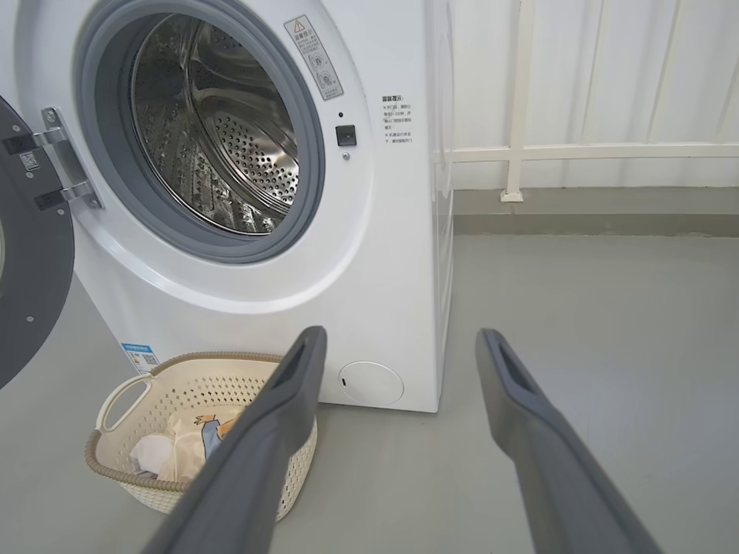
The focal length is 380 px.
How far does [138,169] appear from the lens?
0.532 meters

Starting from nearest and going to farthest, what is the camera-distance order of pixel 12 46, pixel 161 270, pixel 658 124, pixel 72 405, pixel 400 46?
pixel 400 46 < pixel 12 46 < pixel 161 270 < pixel 72 405 < pixel 658 124

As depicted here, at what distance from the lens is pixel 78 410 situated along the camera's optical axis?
2.461 ft

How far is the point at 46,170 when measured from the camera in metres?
0.487

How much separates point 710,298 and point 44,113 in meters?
1.234

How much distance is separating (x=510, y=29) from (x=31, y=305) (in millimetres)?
1171

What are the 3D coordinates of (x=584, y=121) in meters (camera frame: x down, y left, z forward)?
(-0.442, -0.612, 1.048)

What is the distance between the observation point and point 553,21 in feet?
3.173

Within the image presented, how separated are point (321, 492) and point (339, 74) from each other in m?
0.543

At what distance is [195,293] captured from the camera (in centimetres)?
60.7

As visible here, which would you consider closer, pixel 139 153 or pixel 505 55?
pixel 139 153

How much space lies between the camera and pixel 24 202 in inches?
18.33

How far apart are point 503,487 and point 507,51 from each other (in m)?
1.053

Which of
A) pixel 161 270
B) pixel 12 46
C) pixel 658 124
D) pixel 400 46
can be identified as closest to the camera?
pixel 400 46

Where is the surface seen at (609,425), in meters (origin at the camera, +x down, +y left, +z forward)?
(0.234, -0.376, 0.576)

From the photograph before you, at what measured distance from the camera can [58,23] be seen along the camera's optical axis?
1.385 ft

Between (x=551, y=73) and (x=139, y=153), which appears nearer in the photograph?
(x=139, y=153)

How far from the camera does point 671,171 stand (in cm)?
112.3

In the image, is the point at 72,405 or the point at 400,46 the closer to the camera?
the point at 400,46

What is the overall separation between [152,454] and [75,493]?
17.3 centimetres

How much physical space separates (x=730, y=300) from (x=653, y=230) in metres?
0.318

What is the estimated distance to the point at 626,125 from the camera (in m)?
1.051

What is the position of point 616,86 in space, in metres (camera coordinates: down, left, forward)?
(-0.529, -0.685, 1.007)
